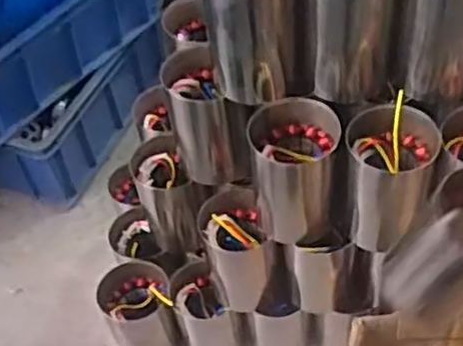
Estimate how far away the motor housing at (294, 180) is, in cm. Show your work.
Edge pixels: (290, 97), (311, 236)
Real size ≈ 15.5 cm
Apparent size = sqrt((311 - 290)^2 + (236 - 97)^2) = 141 px
Focal length ≈ 690 px
Depth = focal length * real size / apparent size = 690 * 15.5 / 141 = 75.9 cm
